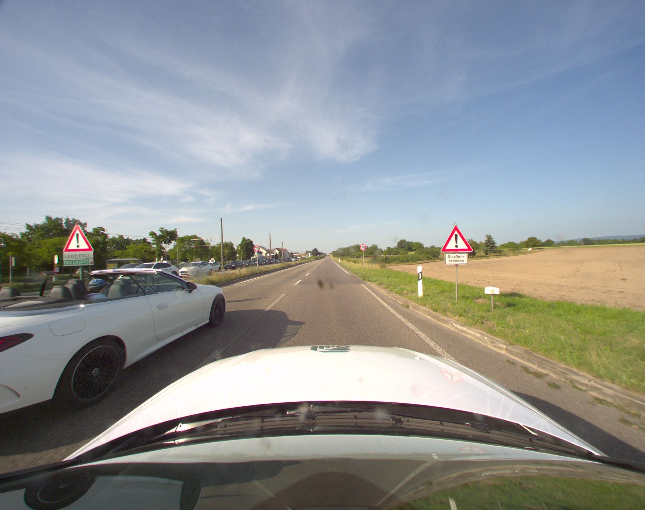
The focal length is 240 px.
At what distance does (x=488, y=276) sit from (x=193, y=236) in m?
73.4

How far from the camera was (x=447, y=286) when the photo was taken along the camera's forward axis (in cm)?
1057

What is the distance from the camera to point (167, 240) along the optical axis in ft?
111

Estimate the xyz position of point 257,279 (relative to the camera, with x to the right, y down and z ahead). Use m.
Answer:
(-4.91, 1.82, 17.04)

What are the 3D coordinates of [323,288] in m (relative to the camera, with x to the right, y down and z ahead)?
(-0.15, 1.66, 11.52)

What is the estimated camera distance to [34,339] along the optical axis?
208 centimetres

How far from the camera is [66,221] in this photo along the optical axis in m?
68.6

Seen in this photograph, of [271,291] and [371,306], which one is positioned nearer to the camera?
[371,306]

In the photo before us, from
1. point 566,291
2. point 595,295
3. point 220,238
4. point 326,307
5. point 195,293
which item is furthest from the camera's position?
point 220,238

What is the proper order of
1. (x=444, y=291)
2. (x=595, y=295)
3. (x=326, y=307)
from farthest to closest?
1. (x=595, y=295)
2. (x=444, y=291)
3. (x=326, y=307)

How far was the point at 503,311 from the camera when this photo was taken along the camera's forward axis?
5254 millimetres

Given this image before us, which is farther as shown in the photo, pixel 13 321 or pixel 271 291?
pixel 271 291

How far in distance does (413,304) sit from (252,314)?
455cm

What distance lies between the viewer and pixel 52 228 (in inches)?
2553

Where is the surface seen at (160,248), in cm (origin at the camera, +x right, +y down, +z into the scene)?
(-2240, -63, 3253)

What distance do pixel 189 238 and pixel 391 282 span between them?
2736 inches

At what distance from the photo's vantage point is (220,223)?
5690 cm

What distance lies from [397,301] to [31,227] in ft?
331

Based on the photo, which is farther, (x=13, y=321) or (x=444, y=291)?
(x=444, y=291)

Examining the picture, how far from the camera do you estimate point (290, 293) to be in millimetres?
10225

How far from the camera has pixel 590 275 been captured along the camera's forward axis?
1811 centimetres

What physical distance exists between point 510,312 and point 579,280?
1553cm

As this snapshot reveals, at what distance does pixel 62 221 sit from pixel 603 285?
4130 inches
